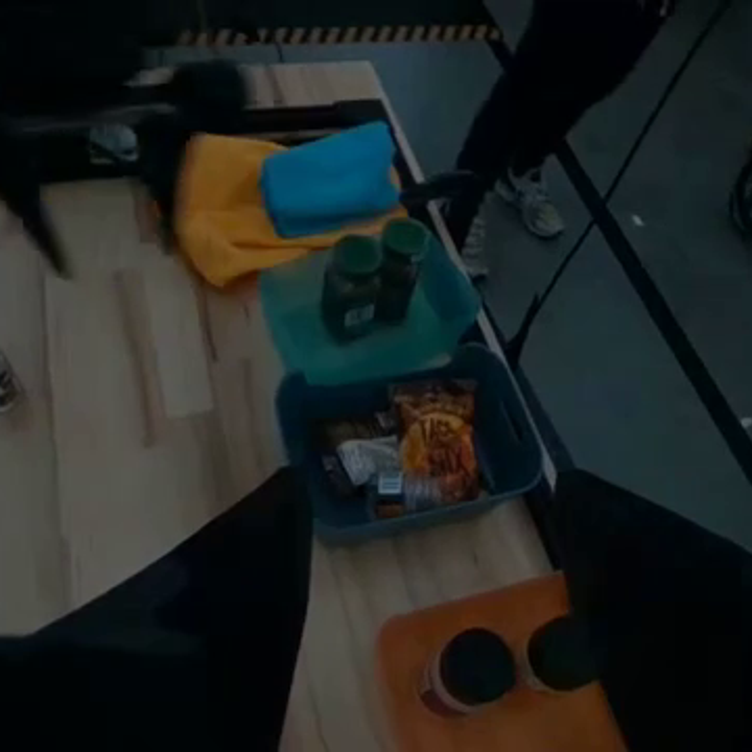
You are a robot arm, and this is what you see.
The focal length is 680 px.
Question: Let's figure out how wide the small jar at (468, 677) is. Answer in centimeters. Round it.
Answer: About 4 cm across.

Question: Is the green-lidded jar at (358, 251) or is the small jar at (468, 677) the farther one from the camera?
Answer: The green-lidded jar lies farther out.

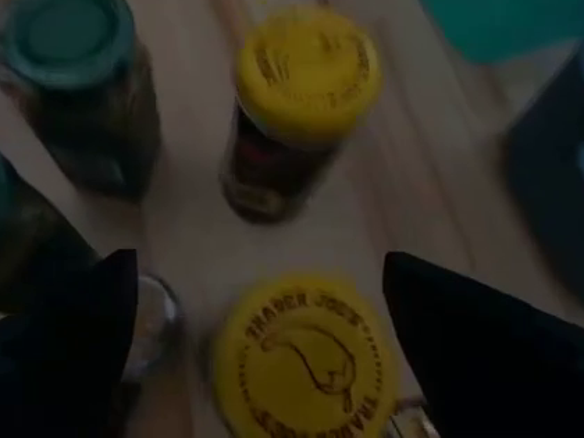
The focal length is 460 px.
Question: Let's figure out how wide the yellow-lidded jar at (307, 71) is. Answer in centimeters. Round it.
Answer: About 4 cm across.

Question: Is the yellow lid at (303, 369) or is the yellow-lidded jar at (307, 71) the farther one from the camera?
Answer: The yellow-lidded jar lies farther out.

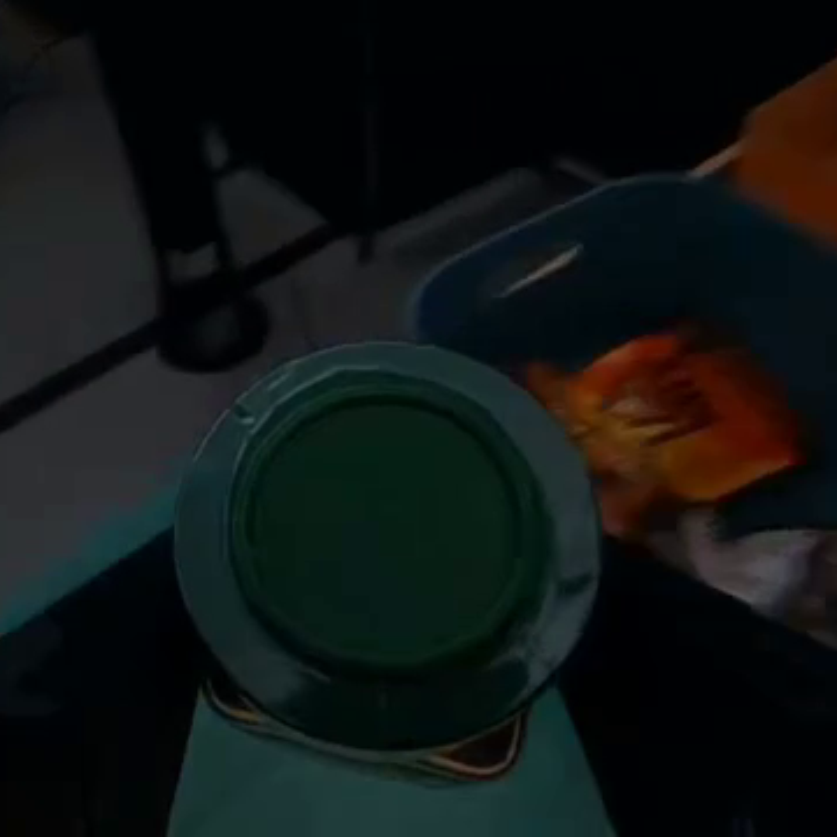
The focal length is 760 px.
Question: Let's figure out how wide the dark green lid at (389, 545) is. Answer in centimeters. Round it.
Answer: About 3 cm across.

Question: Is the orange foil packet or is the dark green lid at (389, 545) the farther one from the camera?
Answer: The orange foil packet lies farther out.

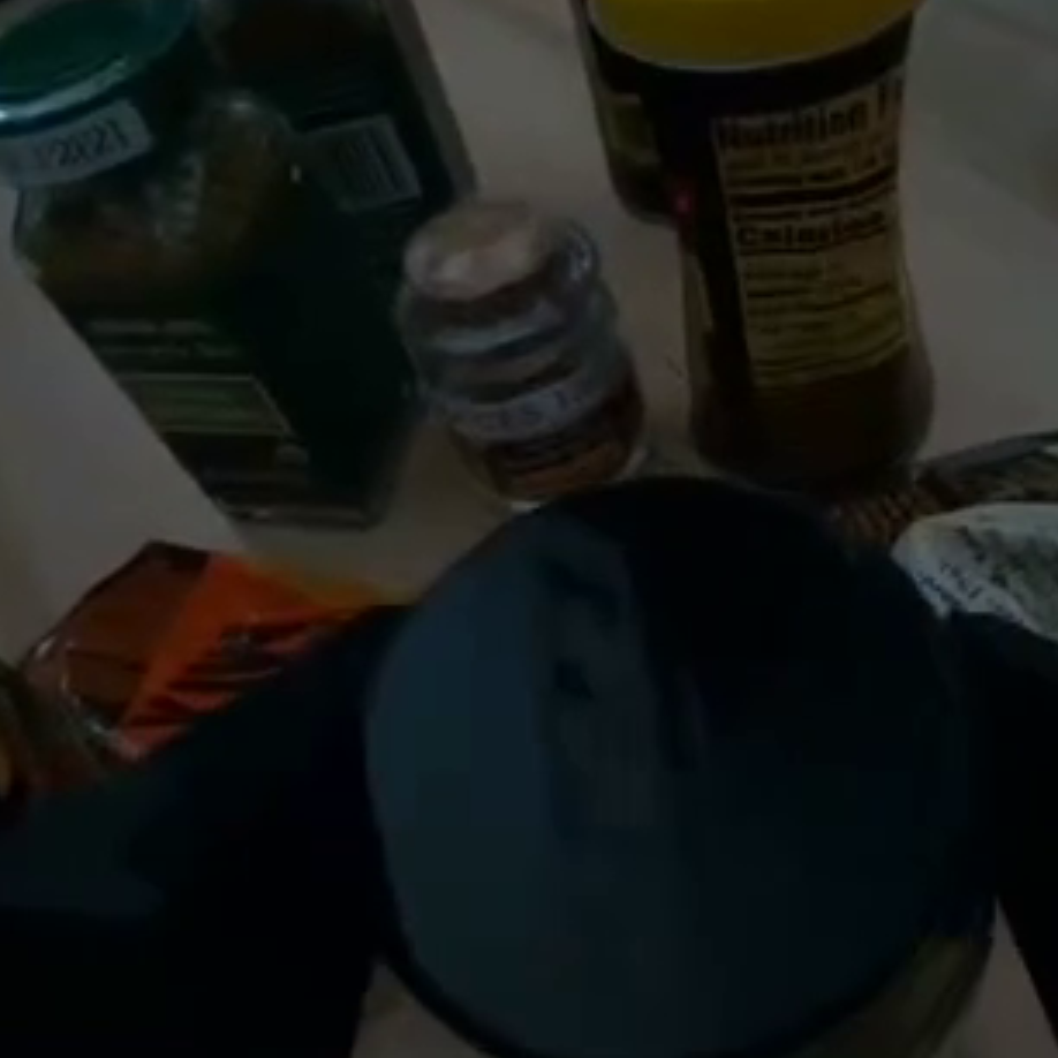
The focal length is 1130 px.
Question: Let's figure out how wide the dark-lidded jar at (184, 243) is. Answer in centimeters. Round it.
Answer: About 5 cm across.

